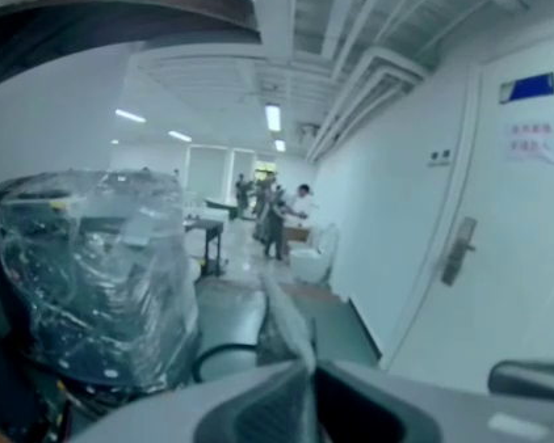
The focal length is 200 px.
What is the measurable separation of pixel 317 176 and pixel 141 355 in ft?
15.325

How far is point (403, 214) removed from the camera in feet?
4.291

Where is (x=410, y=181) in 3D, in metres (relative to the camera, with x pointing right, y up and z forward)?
(0.978, 0.342, 1.303)

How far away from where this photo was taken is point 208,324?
1383mm

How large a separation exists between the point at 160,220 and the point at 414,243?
1.383 meters

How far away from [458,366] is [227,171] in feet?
16.172

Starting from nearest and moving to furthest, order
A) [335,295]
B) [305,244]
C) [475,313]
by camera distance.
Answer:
[475,313], [335,295], [305,244]

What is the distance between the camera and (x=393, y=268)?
1.293 metres

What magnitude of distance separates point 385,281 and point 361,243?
0.690 meters

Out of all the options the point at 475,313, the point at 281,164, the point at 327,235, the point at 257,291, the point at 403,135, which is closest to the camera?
the point at 475,313

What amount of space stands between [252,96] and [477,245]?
3.377 metres

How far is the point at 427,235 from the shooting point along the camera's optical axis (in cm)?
99.4

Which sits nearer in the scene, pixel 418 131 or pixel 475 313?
pixel 475 313

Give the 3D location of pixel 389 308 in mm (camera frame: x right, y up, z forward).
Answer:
(817, -619, 1195)

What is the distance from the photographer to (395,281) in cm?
121.2

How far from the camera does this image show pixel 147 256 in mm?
610

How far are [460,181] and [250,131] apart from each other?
4.451 metres

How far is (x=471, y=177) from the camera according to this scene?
0.706 metres

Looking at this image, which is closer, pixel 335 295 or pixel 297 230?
pixel 335 295

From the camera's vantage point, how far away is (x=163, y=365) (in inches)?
25.10

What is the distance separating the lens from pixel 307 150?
181.75 inches

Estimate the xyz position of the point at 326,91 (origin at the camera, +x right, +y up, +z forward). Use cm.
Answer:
(64.2, 192.3, 266.7)

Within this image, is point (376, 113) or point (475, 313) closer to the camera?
point (475, 313)
